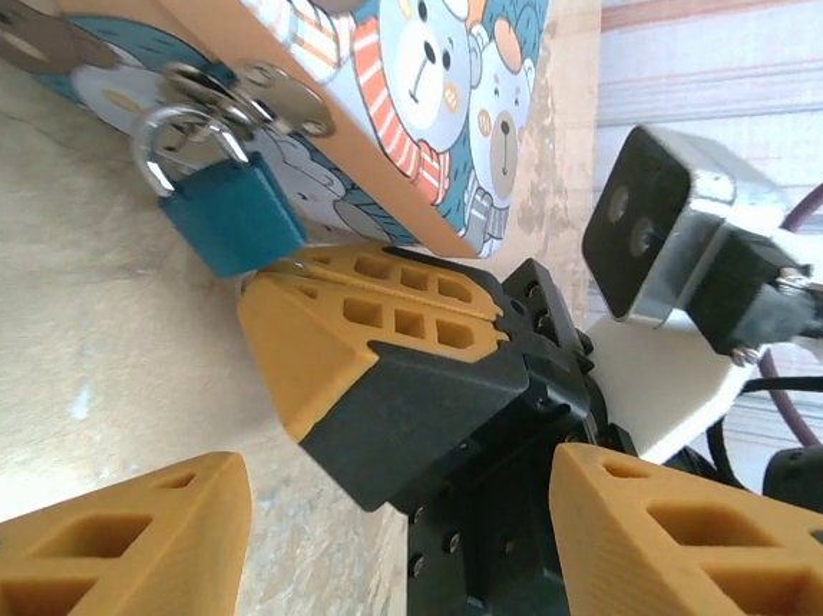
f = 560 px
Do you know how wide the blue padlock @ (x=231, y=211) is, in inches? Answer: 1 in
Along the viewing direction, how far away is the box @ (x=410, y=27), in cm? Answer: 12 cm
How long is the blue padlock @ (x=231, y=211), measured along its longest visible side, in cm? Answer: 4 cm
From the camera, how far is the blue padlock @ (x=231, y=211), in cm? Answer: 12 cm
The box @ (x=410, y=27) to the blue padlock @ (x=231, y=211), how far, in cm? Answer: 5 cm
